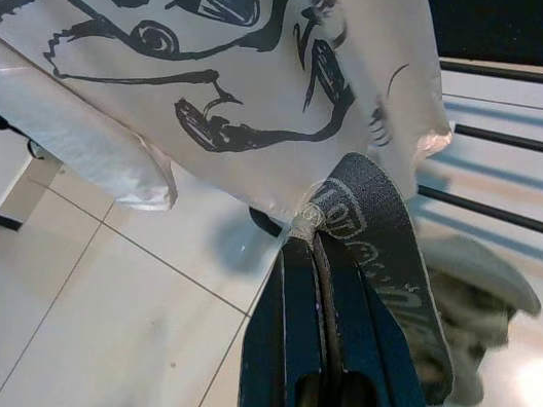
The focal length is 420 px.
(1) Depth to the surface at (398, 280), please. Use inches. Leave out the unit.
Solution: 5.1
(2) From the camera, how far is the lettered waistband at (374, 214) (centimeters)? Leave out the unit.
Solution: 11.0
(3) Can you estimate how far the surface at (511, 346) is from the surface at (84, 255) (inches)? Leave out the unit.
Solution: 40.0
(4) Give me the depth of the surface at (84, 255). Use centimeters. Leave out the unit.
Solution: 114.0
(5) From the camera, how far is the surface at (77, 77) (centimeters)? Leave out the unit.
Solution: 39.4
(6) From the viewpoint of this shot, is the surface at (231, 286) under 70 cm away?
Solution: no
